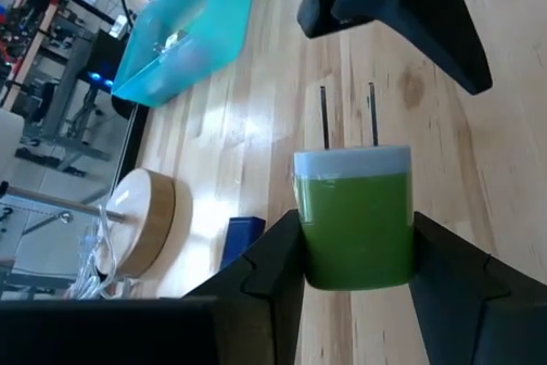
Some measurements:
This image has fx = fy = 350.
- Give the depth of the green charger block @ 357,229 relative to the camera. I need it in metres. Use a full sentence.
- The camera is separated from the green charger block @ 357,229 by 0.082 m.
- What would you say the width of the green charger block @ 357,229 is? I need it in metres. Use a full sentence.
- The green charger block @ 357,229 is approximately 0.027 m in width.
